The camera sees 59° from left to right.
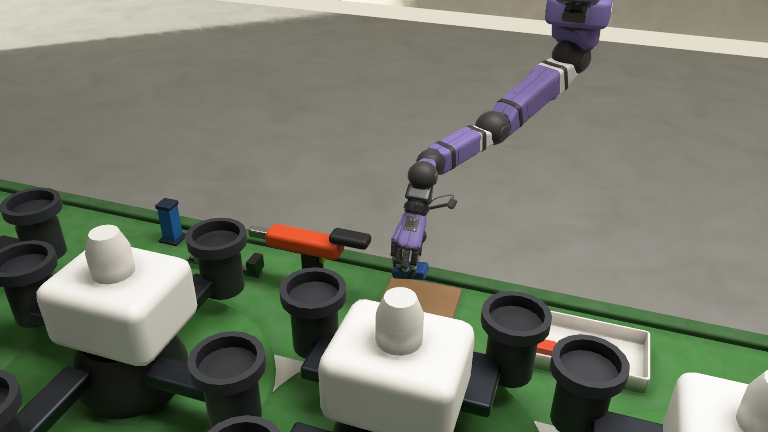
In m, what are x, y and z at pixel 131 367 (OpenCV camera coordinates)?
(-0.541, 0.325, 1.447)

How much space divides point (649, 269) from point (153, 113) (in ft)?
12.033

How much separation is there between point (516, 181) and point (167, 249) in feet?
8.746

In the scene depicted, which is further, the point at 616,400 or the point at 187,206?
the point at 187,206

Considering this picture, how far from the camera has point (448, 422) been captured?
1205 mm

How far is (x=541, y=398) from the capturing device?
1.595 meters

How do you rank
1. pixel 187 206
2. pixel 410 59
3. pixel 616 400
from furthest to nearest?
pixel 410 59 → pixel 187 206 → pixel 616 400

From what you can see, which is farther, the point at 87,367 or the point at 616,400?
the point at 616,400

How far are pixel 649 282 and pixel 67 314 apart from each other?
2827 millimetres

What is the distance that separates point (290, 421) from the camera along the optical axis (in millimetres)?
1484

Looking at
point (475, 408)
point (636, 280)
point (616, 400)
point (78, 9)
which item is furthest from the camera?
point (78, 9)

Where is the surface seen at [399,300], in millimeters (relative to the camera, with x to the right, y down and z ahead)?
(28, 152, 1213)

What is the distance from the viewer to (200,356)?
134.9 centimetres

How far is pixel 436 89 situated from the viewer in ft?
18.345

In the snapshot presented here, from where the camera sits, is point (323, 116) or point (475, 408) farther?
point (323, 116)

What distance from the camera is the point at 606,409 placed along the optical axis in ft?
4.432

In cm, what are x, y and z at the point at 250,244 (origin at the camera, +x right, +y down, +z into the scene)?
(-42.0, 9.0, 212.6)

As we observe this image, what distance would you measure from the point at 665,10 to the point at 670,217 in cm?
385.9

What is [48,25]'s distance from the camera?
6995 mm

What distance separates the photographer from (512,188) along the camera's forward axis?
4193 millimetres

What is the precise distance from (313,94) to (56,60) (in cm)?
249.8

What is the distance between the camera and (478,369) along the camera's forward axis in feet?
4.793

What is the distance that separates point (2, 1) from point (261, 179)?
18.100 feet
